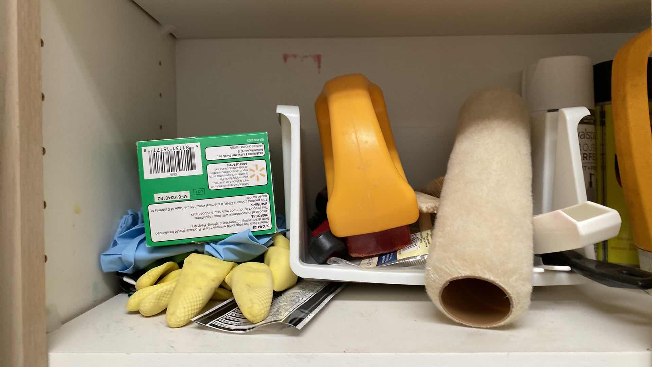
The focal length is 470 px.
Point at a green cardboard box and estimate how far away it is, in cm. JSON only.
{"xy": [205, 187], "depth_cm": 33.5}
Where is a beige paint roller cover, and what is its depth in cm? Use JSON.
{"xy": [484, 215], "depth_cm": 27.9}
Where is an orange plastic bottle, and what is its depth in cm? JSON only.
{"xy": [362, 160], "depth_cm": 30.7}
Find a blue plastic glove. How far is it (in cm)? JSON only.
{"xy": [143, 256], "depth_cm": 33.4}
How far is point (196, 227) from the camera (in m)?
0.337
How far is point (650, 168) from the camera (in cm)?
30.2
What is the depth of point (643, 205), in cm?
30.7
